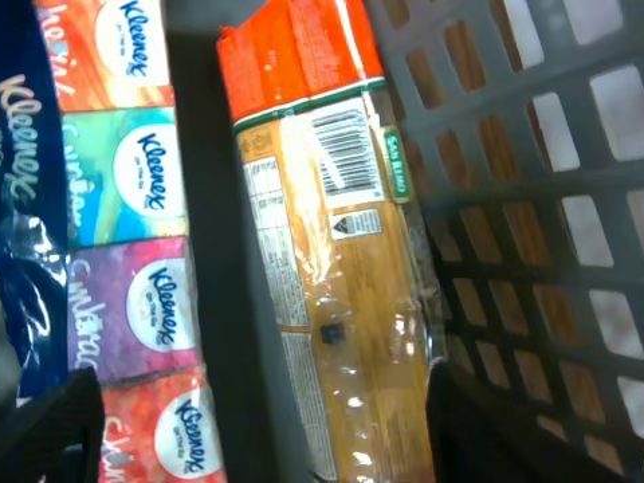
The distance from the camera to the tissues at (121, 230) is 6.2 in.
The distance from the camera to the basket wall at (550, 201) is 6.5 in.
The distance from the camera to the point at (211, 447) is 6.8 in.
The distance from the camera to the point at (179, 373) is 6.5 in.
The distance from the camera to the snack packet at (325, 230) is 7.2 in.
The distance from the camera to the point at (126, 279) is 6.2 in.
